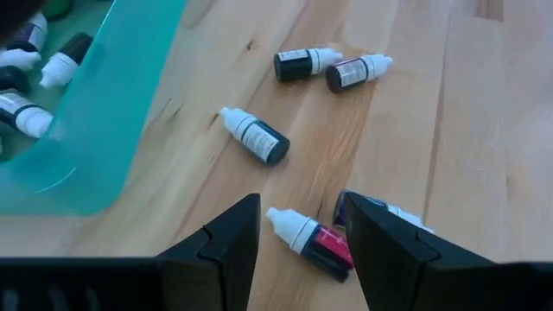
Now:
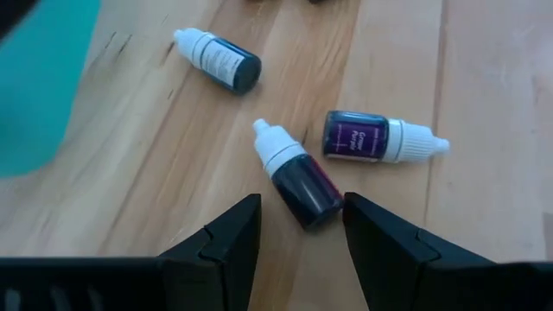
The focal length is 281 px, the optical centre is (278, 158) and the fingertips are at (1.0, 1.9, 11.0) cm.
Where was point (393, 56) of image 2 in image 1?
[395, 147]
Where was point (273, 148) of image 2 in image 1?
[294, 229]
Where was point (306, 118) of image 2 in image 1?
[322, 191]
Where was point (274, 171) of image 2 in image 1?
[301, 249]
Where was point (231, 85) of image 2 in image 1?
[264, 161]
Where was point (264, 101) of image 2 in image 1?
[289, 174]
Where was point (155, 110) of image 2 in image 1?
[199, 170]
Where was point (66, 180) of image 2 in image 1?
[121, 223]
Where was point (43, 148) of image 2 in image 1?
[107, 195]
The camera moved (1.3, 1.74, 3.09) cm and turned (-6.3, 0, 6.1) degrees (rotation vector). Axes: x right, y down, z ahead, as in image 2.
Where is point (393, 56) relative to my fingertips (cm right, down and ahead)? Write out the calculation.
Match in image 1: (395, 147)
Lens distortion: small
With the camera's turn undone = (395, 147) rotated by (6.3, 0, -6.1) degrees = (393, 103)
Disparity in y = 103 - 56 = 47 px
Pixels from centre = 103 - 158 = -55 px
Depth = (focal length * move down - pixels from centre * move ahead) / disparity = (281 * 1.74 - (-55) * 3.09) / 47 = (488.94 - (-169.95)) / 47 = 658.89 / 47 = 14.0 cm
Right of the camera = (x - centre x) * depth / focal length = (393 - 278) * 14.0 / 281 = 5.7 cm
Down from the camera = (y - centre y) * depth / focal length = (56 - 158) * 14.0 / 281 = -5.1 cm
Offset = (right, down, depth) - fingertips = (5.7, -5.1, 14.0) - (1.0, 1.9, 11.0) = (4.7, -7.0, 3.0) cm
Is that point where the fingertips would close? no
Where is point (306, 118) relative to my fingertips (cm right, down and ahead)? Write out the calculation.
Match in image 1: (322, 191)
Lens distortion: small
With the camera's turn undone = (322, 191) rotated by (6.3, 0, -6.1) degrees = (323, 155)
Disparity in y = 155 - 118 = 37 px
Pixels from centre = 155 - 158 = -3 px
Depth = (focal length * move down - pixels from centre * move ahead) / disparity = (281 * 1.74 - (-3) * 3.09) / 37 = (488.94 - (-9.27)) / 37 = 498.21 / 37 = 13.5 cm
Right of the camera = (x - centre x) * depth / focal length = (306 - 278) * 13.5 / 281 = 1.3 cm
Down from the camera = (y - centre y) * depth / focal length = (118 - 158) * 13.5 / 281 = -1.9 cm
Offset = (right, down, depth) - fingertips = (1.3, -1.9, 13.5) - (1.0, 1.9, 11.0) = (0.3, -3.8, 2.5) cm
Is that point where the fingertips would close? no
